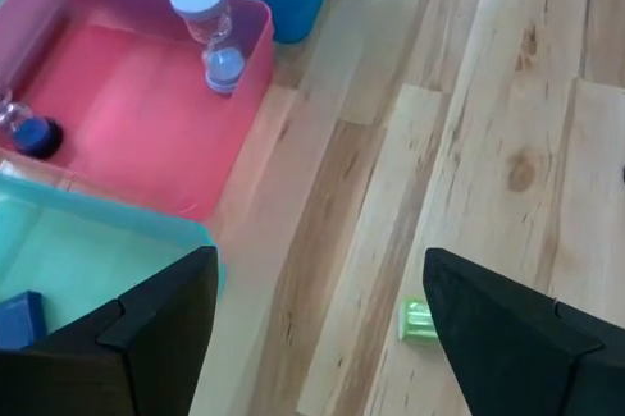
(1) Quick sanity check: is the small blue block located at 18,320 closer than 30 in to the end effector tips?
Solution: Yep.
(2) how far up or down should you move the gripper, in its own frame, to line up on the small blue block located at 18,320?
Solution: Down: 5.5 in.
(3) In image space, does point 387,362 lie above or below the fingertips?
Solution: Below.
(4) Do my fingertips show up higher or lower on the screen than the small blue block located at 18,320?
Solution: Higher.
